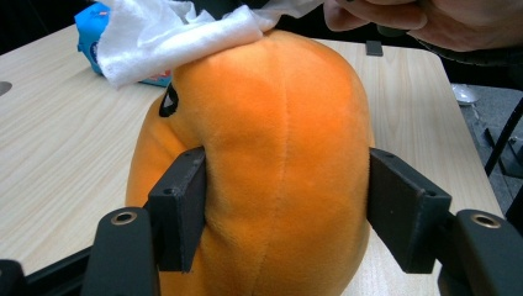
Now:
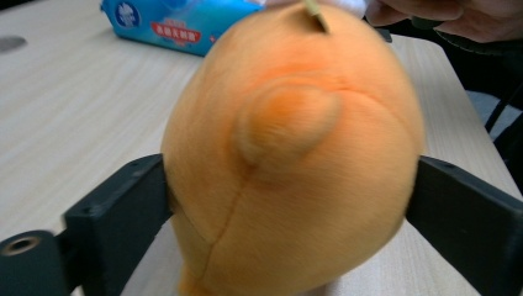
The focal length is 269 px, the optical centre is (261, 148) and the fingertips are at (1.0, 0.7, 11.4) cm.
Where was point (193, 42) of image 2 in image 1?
[164, 77]
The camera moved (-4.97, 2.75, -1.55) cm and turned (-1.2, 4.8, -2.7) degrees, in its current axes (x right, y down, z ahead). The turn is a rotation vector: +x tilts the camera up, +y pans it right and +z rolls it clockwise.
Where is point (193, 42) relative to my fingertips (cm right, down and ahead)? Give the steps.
In image 1: (164, 77)
Lens distortion: small
Without the rotation = (164, 77) rotated by (1.2, -4.8, 2.7) degrees = (141, 63)
Parallax in x = 141 − 193 = -52 px
Pixels from centre = 141 − 261 = -120 px
Depth = (focal length × move right − pixels from centre × move ahead) ÷ parallax = (269 × (-4.97) − (-120) × (-1.55)) ÷ (-52) = (-1336.93 − 186) ÷ (-52) = -1522.93 ÷ (-52) = 29.3 cm
Right of the camera = (x − centre x) × depth ÷ focal length = (193 − 261) × 29.3 ÷ 269 = -7.4 cm
Down from the camera = (y − centre y) × depth ÷ focal length = (42 − 148) × 29.3 ÷ 269 = -11.5 cm
Offset = (right, down, depth) − fingertips = (-7.4, -11.5, 29.3) − (1.0, 0.7, 11.4) = (-8.4, -12.2, 17.9) cm
Between the fingers? no
